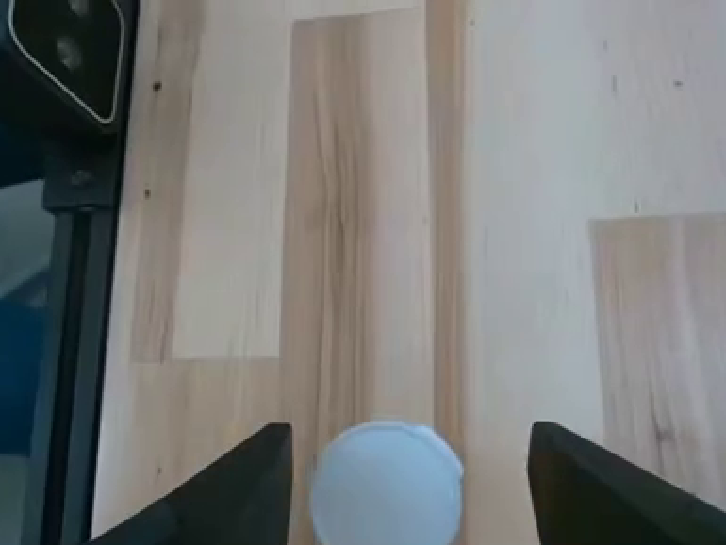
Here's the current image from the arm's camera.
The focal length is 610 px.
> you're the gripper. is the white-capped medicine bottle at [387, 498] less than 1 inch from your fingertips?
Yes
